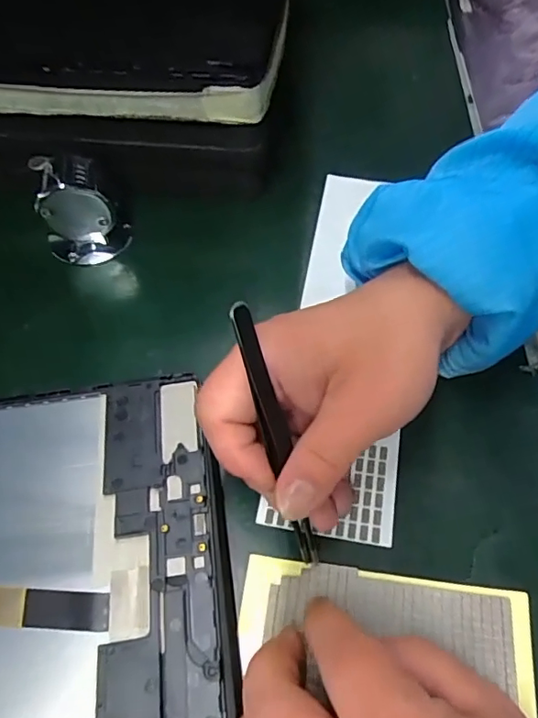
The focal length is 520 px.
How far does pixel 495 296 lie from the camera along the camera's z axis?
0.209 m

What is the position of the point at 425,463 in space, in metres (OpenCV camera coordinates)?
(0.084, 0.056, 0.273)

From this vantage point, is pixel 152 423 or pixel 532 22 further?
pixel 532 22

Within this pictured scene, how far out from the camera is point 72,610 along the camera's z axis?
204 mm

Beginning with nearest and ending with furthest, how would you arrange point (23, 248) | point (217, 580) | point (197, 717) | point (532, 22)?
point (197, 717)
point (217, 580)
point (23, 248)
point (532, 22)

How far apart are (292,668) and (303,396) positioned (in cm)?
10.0

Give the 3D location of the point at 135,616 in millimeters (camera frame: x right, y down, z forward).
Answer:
(-51, 99, 200)

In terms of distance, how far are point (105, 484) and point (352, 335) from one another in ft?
0.408

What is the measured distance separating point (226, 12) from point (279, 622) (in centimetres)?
29.9

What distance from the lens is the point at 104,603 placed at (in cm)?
20.4

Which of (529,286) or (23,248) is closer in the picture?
(529,286)

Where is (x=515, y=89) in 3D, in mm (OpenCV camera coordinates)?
(319, -348, 669)

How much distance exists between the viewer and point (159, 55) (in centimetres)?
30.1

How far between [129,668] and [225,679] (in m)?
0.036

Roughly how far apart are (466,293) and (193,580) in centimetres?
15.9

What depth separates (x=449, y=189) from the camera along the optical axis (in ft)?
0.751

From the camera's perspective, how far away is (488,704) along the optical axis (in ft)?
0.547

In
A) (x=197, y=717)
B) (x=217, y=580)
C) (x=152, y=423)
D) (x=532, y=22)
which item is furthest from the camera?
(x=532, y=22)

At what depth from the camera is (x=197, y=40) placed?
0.959ft

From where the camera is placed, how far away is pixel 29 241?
1.349 ft

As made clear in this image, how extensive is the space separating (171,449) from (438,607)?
5.28 inches

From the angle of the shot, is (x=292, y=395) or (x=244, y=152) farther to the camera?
(x=244, y=152)

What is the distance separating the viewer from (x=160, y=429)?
0.786ft
